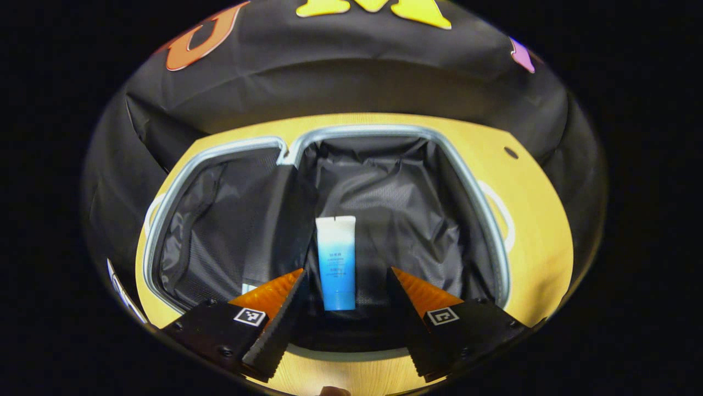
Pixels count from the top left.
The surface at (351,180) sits 257 mm from the camera.
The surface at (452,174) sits 200 mm from the camera.
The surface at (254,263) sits 127 mm from the camera.
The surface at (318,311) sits 152 mm from the camera.
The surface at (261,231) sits 145 mm from the camera.
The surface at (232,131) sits 393 mm from the camera.
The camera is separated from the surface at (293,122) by 383 mm.
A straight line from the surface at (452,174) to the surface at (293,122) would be 380 mm long.
